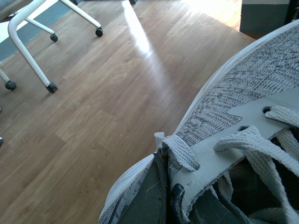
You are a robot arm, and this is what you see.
Which is the more distant of the spot at (62, 40) and the spot at (231, 166)? the spot at (62, 40)
Which is the more distant of the spot at (132, 28) and the spot at (170, 45)? the spot at (132, 28)
Which is the more distant of the spot at (261, 47) and the spot at (216, 169)? the spot at (261, 47)
How far away from the viewer does the spot at (134, 133) sit? (in cm) 66.1 cm
Give me the direct distance from the spot at (170, 45) to the spot at (216, 169). (in cm) 93.6 cm
Please determine how far apart the spot at (261, 47) and the spot at (62, 40) are. (in cm) 156.9 cm
Can you estimate how far the spot at (132, 28) is from the spot at (231, 166)? (in cm) 124.7 cm
